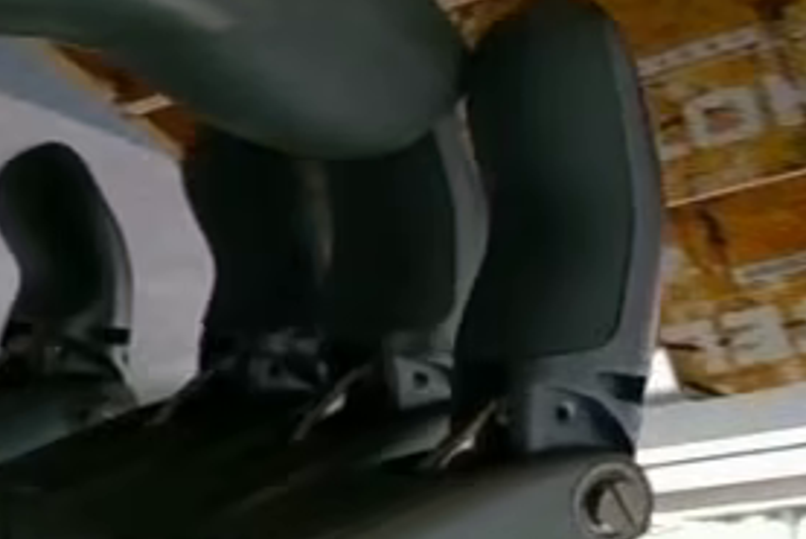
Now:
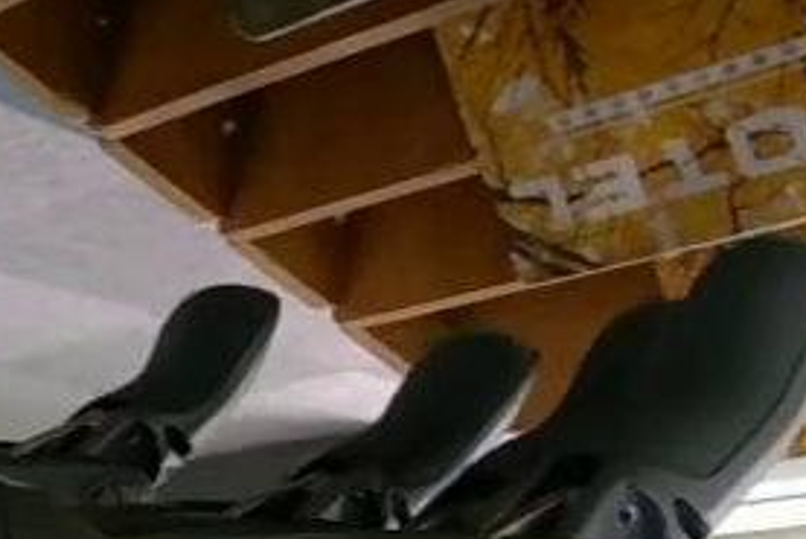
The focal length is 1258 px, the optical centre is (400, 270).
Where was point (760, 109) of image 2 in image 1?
[713, 89]
